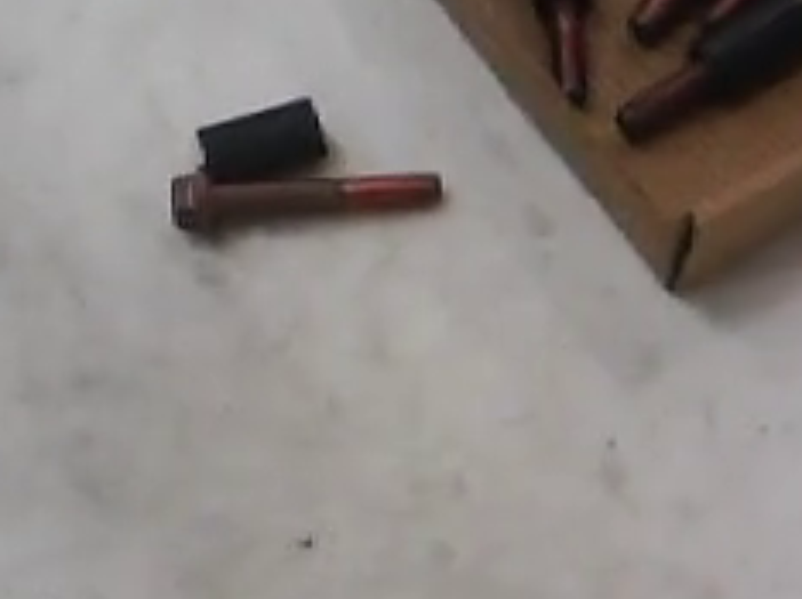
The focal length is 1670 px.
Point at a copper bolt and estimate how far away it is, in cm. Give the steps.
Location: (207, 207)
Edges: (173, 203), (436, 203)
Apparent size = 436 - 173 = 263 px
True size ≈ 7.2 cm
Depth = focal length · true size / apparent size = 1670 · 7.2 / 263 = 45.7 cm
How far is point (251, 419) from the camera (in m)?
0.44
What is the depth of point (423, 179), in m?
0.46
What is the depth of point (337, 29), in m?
0.49
